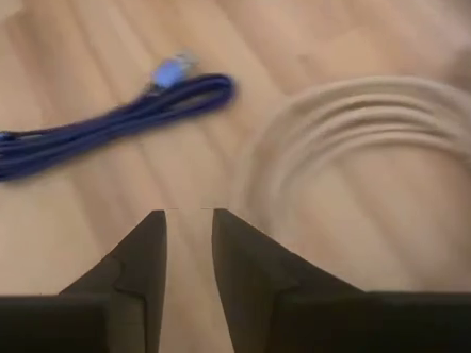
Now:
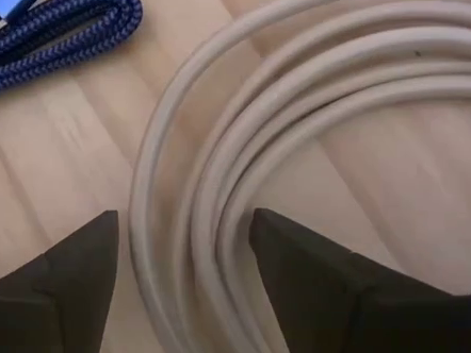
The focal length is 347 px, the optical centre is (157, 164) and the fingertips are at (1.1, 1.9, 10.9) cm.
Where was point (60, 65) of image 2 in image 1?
[187, 114]
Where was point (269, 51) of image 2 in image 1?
[305, 113]
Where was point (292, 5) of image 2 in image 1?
[319, 92]
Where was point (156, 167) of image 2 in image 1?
[248, 172]
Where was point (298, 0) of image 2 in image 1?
[322, 90]
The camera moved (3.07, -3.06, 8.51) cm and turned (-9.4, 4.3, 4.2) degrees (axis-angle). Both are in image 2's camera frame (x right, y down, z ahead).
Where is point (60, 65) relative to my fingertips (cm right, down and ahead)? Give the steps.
Match in image 1: (187, 114)
Lens distortion: small
With the camera's turn undone = (187, 114) rotated by (9.4, -4.3, -4.2) degrees = (155, 53)
Shift in x = 155 − 60 = 95 px
Pixels from centre = 155 − 157 = -2 px
Depth = (focal length × move right − pixels from centre × move ahead) / shift = (347 × 3.07 − (-2) × 8.51) / 95 = (1065.29 − (-17.02)) / 95 = 1082.31 / 95 = 11.4 cm
Right of the camera = (x − centre x) × depth / focal length = (60 − 157) × 11.4 / 347 = -3.2 cm
Down from the camera = (y − centre y) × depth / focal length = (65 − 164) × 11.4 / 347 = -3.3 cm
From the fingertips = (right, down, depth) − fingertips = (-3.2, -3.3, 11.4) − (1.1, 1.9, 10.9) = (-4.3, -5.2, 0.5) cm
Between the fingers? no
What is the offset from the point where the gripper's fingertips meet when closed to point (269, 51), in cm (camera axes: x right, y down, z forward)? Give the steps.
Match in image 1: (305, 113)
Lens distortion: small
With the camera's turn undone = (305, 113) rotated by (9.4, -4.3, -4.2) degrees = (274, 45)
Shift in y = 45 − 51 = -6 px, too small to triangulate
Depth ≈ 10.7 cm
Right of the camera = (x − centre x) × depth / focal length = (269 − 157) × 10.7 / 347 = 3.5 cm
Down from the camera = (y − centre y) × depth / focal length = (51 − 164) × 10.7 / 347 = -3.5 cm
From the fingertips = (right, down, depth) − fingertips = (3.5, -3.5, 10.7) − (1.1, 1.9, 10.9) = (2.4, -5.4, -0.2) cm
Between the fingers? no
